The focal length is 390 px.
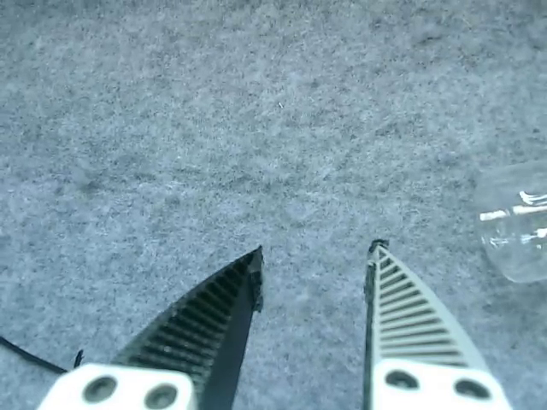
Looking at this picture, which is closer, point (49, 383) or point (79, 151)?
point (49, 383)

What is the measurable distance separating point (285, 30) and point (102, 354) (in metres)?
0.179

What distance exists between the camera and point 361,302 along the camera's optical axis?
16.1 centimetres

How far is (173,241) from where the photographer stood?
7.07 inches

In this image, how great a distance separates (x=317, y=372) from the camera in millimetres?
156

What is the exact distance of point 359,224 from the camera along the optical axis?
169 millimetres

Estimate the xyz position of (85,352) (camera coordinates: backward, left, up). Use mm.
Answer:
(-172, 83, -65)

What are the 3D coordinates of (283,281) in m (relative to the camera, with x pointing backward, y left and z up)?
(-0.167, -0.005, -0.033)

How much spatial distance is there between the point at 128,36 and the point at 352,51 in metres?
0.123

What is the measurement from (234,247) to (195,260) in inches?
0.75

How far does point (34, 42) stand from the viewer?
0.732ft

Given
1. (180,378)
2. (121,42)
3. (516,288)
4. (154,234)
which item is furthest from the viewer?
(121,42)

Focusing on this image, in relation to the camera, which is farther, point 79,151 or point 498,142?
point 79,151

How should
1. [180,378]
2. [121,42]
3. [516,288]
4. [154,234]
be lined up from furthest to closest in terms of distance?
[121,42] > [154,234] > [516,288] > [180,378]

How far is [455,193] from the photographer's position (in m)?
0.167

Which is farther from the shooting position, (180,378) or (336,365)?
(336,365)

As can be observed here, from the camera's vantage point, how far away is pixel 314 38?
0.198 m

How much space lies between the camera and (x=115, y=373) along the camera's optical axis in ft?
0.245

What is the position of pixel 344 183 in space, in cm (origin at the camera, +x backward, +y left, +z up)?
(-17.5, -3.2, 1.0)

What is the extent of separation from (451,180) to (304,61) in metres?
0.091

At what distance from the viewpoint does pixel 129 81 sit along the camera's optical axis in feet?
0.677

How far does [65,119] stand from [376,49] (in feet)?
0.540

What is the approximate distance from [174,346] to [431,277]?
11.4 centimetres
